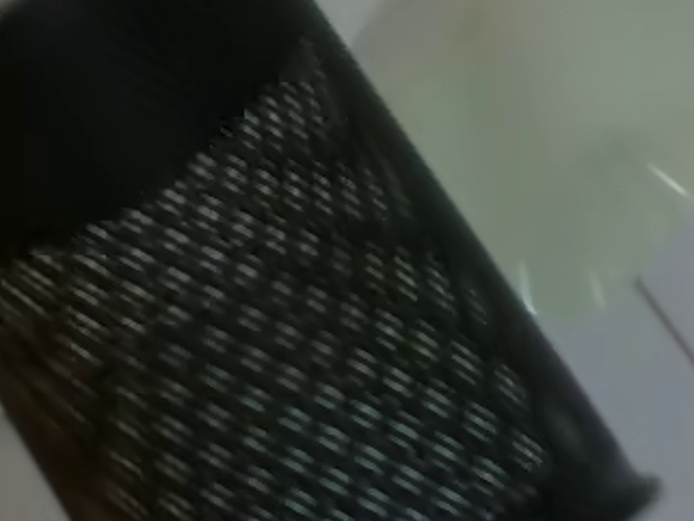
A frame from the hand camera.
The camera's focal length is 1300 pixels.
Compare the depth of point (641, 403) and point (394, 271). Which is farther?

point (641, 403)

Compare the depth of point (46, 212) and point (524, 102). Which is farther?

point (524, 102)

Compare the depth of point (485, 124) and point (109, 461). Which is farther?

point (485, 124)

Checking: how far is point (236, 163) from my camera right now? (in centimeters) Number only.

18.5

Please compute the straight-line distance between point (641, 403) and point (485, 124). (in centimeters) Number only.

17.1

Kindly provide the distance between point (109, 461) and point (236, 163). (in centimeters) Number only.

4.6

